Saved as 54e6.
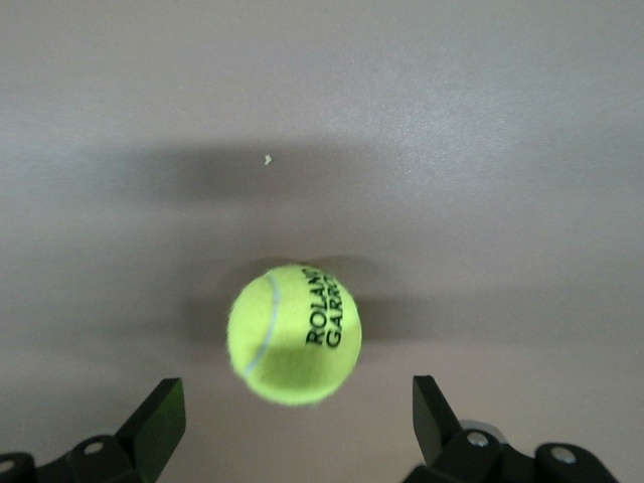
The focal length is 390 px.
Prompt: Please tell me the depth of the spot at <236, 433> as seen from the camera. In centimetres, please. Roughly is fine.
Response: It's roughly 25 centimeters from the lens.

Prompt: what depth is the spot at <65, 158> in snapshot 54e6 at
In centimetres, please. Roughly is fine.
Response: Depth: 22 centimeters.

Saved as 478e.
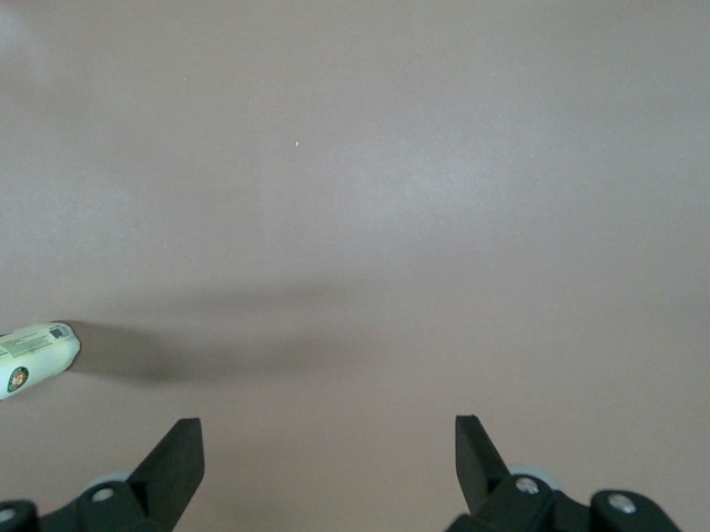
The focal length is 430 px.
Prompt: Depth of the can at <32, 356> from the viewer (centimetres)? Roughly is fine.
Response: Around 50 centimeters.

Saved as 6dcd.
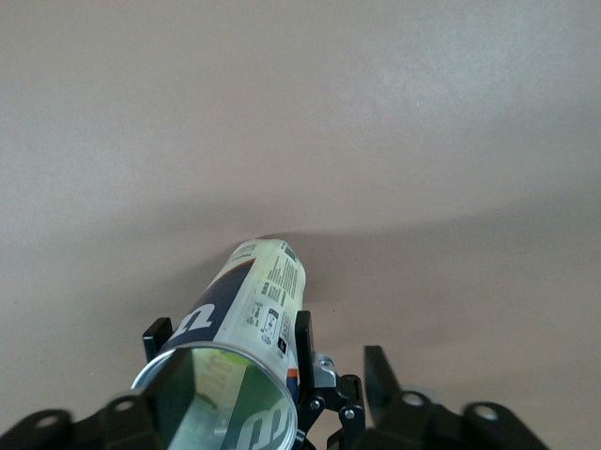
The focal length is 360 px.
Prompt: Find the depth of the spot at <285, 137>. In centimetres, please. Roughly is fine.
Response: It's about 33 centimeters away.

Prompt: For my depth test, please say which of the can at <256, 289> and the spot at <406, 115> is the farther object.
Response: The farther one is the spot at <406, 115>.

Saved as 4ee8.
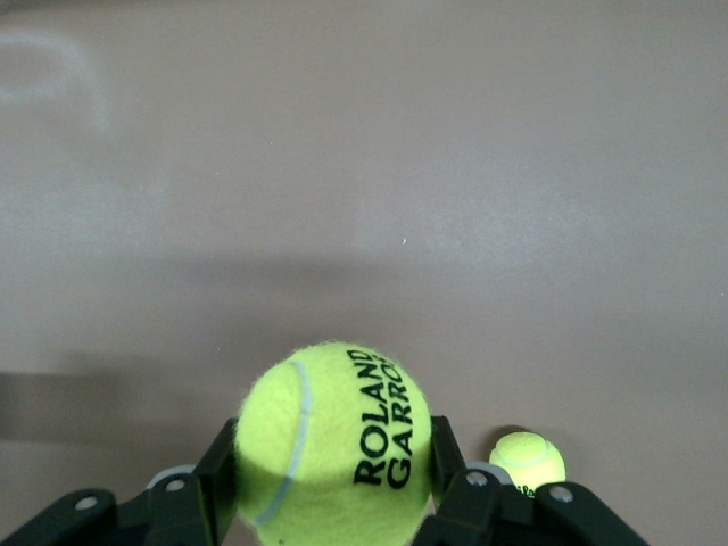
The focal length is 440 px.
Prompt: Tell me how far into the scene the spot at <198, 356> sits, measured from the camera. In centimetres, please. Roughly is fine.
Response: Its depth is about 47 centimeters.

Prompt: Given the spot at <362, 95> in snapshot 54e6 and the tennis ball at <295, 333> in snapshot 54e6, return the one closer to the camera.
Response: The nearer one is the tennis ball at <295, 333> in snapshot 54e6.

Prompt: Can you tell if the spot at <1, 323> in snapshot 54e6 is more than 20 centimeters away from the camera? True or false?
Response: true

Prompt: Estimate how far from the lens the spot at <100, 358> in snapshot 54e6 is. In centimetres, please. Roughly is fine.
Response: Somewhere near 24 centimeters.

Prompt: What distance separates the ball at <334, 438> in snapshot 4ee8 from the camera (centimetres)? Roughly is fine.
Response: Its depth is about 12 centimeters.

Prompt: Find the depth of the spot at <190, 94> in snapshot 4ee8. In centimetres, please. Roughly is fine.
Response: That's 46 centimeters.

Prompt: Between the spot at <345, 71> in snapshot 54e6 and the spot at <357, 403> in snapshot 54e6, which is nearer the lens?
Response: The spot at <345, 71> in snapshot 54e6 sits closer.

